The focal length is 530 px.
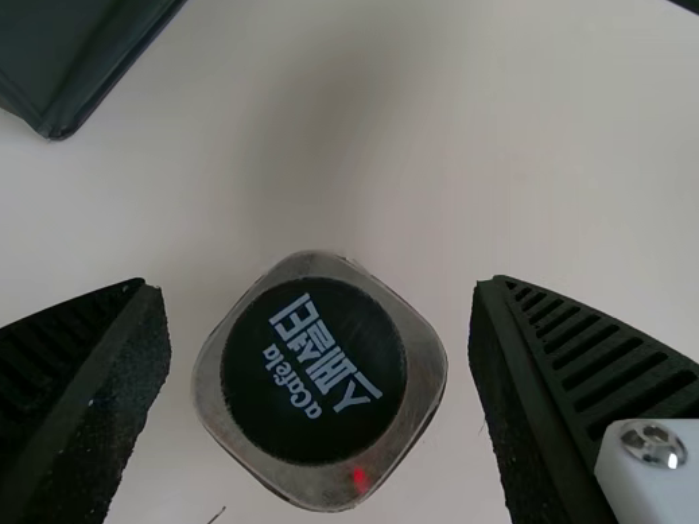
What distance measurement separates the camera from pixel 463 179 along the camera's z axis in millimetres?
291

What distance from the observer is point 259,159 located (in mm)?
289

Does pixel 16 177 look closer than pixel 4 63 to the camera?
No

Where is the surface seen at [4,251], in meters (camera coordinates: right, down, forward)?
(-0.180, -0.006, 0.274)

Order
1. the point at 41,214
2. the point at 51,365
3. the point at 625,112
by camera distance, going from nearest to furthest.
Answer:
the point at 51,365, the point at 41,214, the point at 625,112

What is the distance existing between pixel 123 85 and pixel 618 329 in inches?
11.46

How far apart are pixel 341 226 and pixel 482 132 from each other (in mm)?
99

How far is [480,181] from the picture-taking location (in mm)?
291

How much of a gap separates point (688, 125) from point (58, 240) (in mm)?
361

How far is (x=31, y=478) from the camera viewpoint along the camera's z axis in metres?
0.069

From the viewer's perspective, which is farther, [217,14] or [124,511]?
[217,14]

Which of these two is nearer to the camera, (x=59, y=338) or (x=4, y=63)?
(x=59, y=338)

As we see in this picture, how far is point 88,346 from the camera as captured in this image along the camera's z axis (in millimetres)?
96

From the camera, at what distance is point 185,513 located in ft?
0.823

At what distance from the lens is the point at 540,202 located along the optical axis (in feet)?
0.951

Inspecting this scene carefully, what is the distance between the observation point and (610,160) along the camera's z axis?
0.297m

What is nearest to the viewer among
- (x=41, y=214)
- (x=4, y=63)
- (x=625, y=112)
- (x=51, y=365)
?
(x=51, y=365)

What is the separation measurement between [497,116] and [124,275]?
0.224 meters

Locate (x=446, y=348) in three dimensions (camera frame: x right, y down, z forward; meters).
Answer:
(0.050, 0.044, 0.271)

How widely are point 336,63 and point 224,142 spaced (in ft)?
0.262

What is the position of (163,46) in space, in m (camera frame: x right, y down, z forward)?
(-0.108, -0.126, 0.302)

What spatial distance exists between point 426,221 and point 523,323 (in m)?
0.187

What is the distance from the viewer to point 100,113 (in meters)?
0.292
